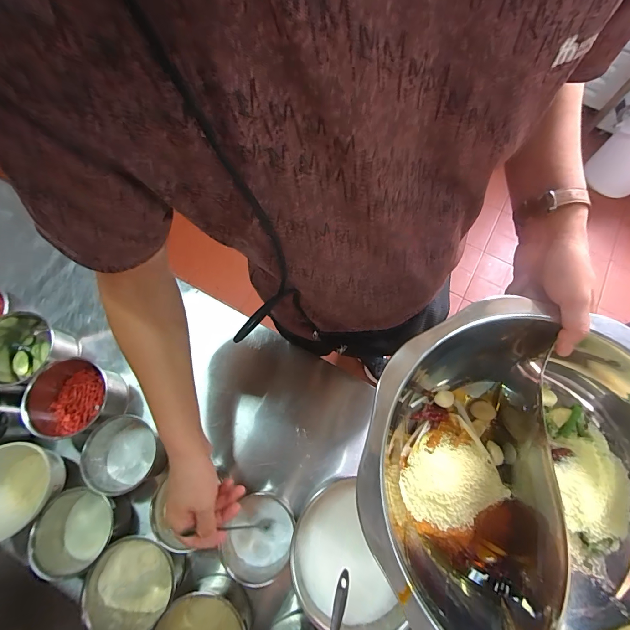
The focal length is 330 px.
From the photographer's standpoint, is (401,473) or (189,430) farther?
(189,430)

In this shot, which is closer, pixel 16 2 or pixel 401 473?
pixel 16 2

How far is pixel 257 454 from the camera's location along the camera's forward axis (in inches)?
25.64

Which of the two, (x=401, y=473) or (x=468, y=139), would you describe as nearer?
(x=468, y=139)

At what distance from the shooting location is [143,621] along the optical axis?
1.708 ft

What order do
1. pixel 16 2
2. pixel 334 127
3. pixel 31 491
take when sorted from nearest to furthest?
pixel 16 2 < pixel 334 127 < pixel 31 491

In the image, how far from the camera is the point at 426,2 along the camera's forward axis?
173mm

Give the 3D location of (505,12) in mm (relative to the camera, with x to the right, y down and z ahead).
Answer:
(106, -168, 183)

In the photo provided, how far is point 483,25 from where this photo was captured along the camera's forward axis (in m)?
0.187

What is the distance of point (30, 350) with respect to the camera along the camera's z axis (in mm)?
669

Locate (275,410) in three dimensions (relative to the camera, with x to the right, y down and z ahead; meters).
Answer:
(-0.080, 0.194, 0.684)

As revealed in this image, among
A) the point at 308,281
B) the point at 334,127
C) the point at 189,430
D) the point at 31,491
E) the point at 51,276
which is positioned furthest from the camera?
the point at 51,276

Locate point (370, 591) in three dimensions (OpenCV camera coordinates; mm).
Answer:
(82, 406, 493)

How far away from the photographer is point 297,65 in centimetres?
17.6

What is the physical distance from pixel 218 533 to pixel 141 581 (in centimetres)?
19.5

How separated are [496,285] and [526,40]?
168.6 cm

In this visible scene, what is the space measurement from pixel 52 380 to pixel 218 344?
33.1cm

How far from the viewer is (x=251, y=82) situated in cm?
18.3

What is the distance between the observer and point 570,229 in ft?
1.152

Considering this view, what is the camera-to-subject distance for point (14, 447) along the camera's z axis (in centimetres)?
57.4

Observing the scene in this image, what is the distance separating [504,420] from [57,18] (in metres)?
0.512

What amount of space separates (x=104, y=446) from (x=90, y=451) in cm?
3.5

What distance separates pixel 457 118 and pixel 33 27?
0.244 m
